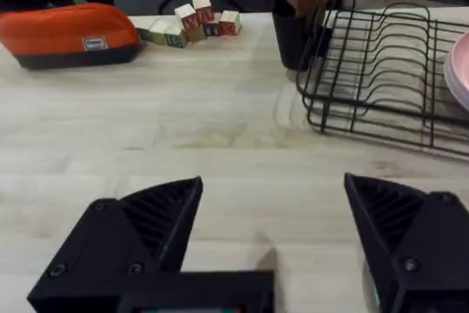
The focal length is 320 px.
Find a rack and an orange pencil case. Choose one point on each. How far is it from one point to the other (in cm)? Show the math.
Rack: at (373, 90), depth ≈ 50.7 cm
Orange pencil case: at (82, 35), depth ≈ 53.5 cm
Gap in the image plane ≈ 49.1 cm
Depth gap = 53.5 − 50.7 = 2.8 cm
Total distance = √(gap in the image plane² + depth gap²) = √(49.1² + 2.8²) = 49.2 cm
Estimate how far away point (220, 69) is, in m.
0.56
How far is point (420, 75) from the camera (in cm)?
51.9
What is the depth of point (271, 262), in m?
0.39
